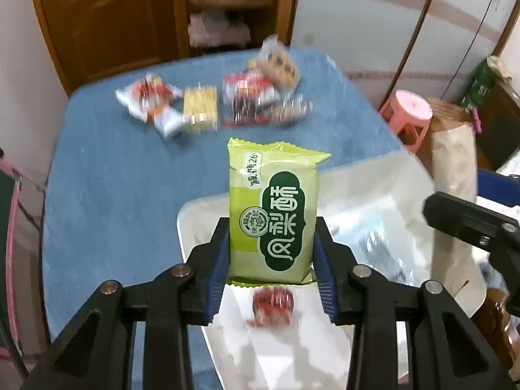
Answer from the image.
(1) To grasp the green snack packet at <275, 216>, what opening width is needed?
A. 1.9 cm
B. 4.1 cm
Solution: B
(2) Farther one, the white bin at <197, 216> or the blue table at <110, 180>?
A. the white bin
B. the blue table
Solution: B
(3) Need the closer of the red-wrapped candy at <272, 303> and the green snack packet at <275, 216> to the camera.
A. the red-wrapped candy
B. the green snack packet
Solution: B
